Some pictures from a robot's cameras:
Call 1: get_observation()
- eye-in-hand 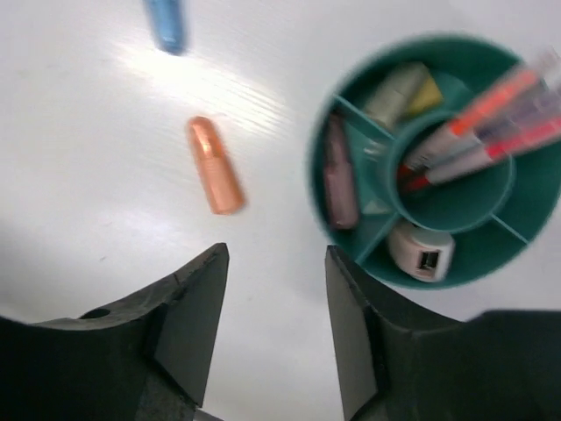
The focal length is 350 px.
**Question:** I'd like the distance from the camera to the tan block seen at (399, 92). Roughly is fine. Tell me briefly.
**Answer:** 9 in from the camera.

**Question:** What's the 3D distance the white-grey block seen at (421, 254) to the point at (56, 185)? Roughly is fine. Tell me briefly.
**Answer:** About 13 in apart.

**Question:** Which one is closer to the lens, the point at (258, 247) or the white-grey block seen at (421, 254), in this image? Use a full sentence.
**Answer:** The white-grey block seen at (421, 254) is closer to the camera.

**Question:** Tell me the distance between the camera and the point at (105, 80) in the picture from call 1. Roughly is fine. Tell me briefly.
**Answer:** Roughly 12 in.

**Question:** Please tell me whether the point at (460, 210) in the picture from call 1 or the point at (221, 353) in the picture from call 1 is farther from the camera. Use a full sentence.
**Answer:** The point at (221, 353) in the picture from call 1 is the farther one.

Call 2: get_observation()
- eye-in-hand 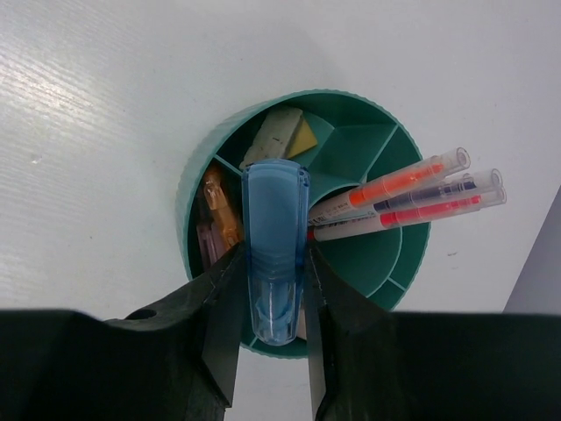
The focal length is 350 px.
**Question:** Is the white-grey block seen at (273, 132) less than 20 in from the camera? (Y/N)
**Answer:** Y

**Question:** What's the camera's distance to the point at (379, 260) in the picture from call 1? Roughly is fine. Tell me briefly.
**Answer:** About 9 in from the camera.

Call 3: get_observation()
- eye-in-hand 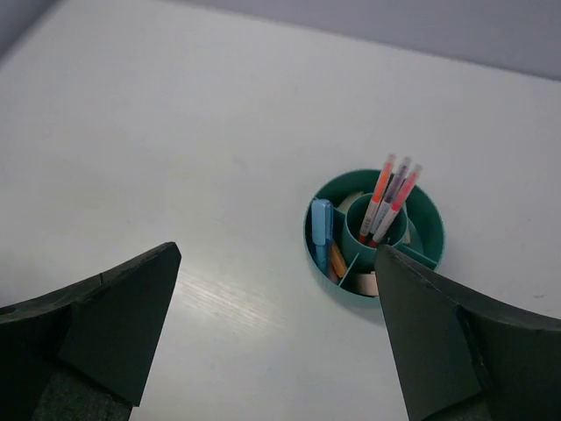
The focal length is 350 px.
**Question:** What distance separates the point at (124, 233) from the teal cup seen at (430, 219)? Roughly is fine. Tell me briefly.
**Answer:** Around 16 in, point to point.

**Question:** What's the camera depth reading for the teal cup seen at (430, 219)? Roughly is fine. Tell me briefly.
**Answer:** Maybe 15 in.

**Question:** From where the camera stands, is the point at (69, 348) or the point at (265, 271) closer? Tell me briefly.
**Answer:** That's the point at (69, 348).

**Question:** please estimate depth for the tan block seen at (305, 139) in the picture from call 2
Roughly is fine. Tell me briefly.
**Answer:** 9 in or so.

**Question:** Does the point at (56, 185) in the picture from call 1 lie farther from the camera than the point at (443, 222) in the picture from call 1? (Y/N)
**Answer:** Y

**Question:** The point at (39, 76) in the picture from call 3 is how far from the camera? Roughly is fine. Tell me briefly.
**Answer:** About 24 in.

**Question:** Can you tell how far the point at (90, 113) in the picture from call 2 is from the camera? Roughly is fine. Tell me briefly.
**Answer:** Approximately 8 in.

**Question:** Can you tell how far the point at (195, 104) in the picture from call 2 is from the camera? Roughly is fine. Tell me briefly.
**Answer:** About 9 in from the camera.

